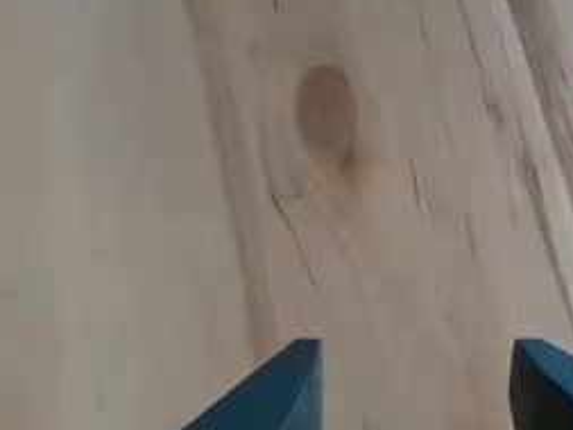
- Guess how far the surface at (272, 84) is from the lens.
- Approximately 18.9 centimetres
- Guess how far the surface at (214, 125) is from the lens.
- Approximately 18.1 centimetres
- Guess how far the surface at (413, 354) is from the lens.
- Approximately 17.0 centimetres
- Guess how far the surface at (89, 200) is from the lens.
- Approximately 16.7 centimetres
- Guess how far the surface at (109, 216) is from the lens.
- Approximately 16.6 centimetres
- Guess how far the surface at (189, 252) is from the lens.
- Approximately 16.7 centimetres
